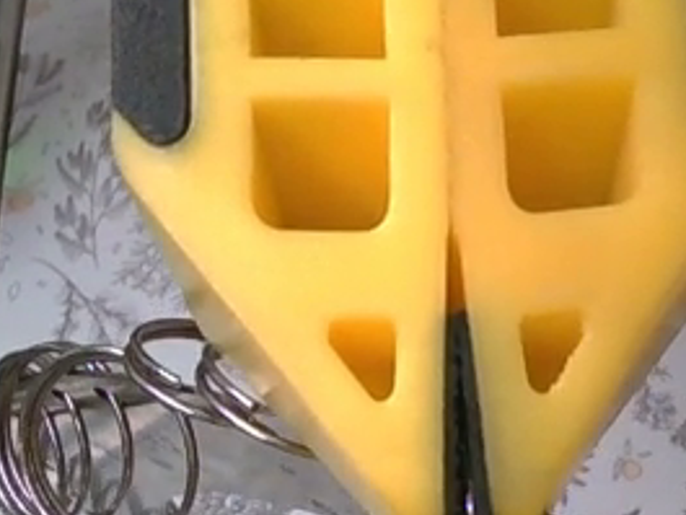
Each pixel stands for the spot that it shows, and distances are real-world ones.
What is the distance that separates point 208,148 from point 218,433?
1.059 feet

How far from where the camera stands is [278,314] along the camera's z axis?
0.07m

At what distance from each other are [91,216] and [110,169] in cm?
2.8

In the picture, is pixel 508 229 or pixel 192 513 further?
pixel 192 513

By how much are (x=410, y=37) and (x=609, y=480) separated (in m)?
0.33

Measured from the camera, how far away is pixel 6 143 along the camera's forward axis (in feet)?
1.63

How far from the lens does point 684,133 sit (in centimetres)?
7.5

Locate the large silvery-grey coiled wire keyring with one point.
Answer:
(97,459)

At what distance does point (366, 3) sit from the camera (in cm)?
8.1

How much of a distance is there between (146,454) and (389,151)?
1.059 feet

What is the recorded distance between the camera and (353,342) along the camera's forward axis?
0.253 ft

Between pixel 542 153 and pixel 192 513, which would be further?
pixel 192 513

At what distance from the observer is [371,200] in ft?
0.28

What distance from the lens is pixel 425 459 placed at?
74mm

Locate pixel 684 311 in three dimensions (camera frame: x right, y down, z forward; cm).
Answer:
(2.8, 0.5, 8.1)

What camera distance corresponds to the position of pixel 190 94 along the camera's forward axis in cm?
7.8

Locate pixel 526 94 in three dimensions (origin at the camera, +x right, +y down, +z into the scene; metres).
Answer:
(0.014, -0.013, 0.077)

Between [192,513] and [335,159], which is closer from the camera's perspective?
[335,159]
